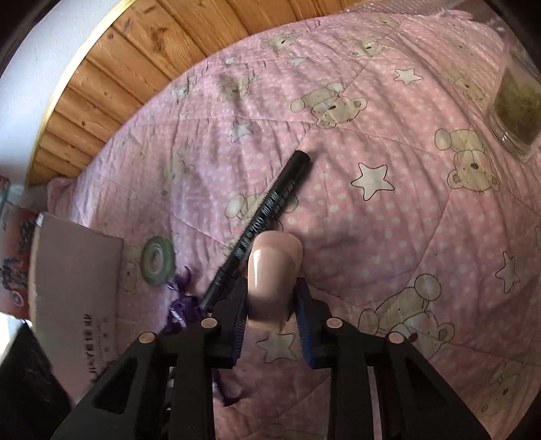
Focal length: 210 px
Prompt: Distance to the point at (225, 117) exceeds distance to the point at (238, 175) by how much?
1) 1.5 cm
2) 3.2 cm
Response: 2) 3.2 cm

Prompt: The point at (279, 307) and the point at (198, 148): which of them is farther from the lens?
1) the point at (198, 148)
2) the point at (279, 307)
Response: 1) the point at (198, 148)

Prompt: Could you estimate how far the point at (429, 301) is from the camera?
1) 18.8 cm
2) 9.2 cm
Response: 2) 9.2 cm

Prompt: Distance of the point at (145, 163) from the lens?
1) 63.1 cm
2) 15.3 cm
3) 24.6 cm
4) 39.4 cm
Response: 3) 24.6 cm

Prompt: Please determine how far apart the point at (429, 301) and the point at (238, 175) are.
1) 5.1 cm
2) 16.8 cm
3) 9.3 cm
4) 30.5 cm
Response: 2) 16.8 cm

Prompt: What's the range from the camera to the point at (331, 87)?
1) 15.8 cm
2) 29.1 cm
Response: 1) 15.8 cm

